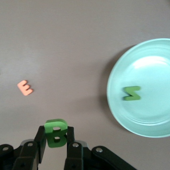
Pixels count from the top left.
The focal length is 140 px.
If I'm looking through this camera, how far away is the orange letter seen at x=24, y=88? 0.30 meters
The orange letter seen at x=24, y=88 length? 0.03 meters
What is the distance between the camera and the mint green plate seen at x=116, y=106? 0.29 meters
